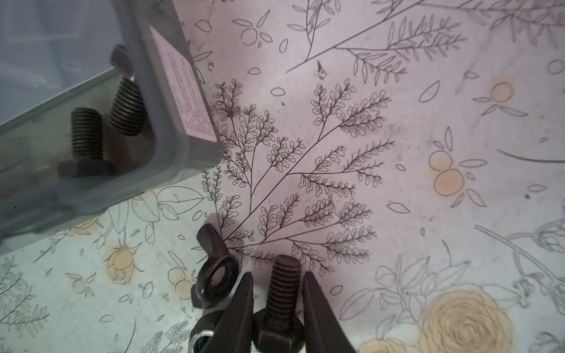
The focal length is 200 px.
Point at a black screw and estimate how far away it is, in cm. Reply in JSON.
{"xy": [282, 301], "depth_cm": 8.8}
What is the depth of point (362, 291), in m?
0.096
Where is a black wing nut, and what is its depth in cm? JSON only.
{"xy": [214, 274], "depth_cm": 9.0}
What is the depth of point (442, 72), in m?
0.089
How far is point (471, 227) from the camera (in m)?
0.090
